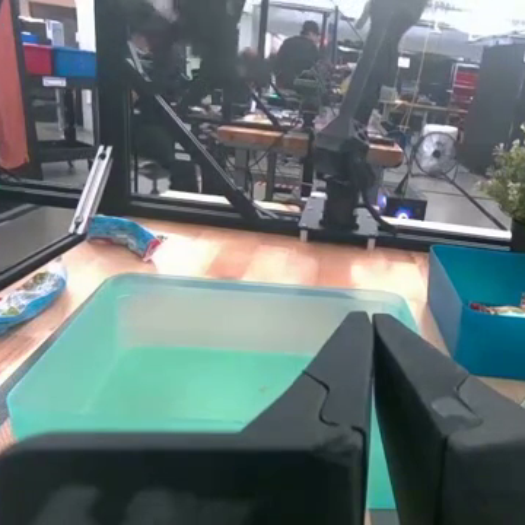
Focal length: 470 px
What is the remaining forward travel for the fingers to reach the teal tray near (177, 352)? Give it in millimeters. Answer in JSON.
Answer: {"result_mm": 273}
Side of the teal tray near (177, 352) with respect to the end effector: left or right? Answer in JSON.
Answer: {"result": "left"}
